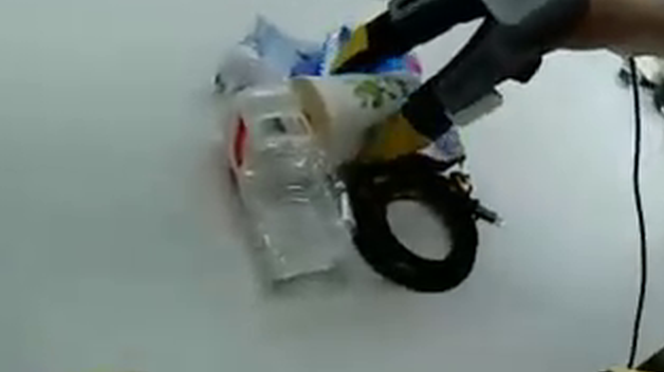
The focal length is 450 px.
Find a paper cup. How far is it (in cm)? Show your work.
Location: (343, 104)
Edges: (355, 74), (359, 148)
Size in the image = √((359 - 355)² + (148 - 74)²) = 74 px
Real size ≈ 4.9 cm
Distance = focal length × real size / size in the image = 450 × 4.9 / 74 = 29.8 cm
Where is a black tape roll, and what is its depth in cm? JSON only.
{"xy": [375, 187], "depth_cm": 33.8}
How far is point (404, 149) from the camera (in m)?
0.278
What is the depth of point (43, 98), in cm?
26.6
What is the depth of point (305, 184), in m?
0.270
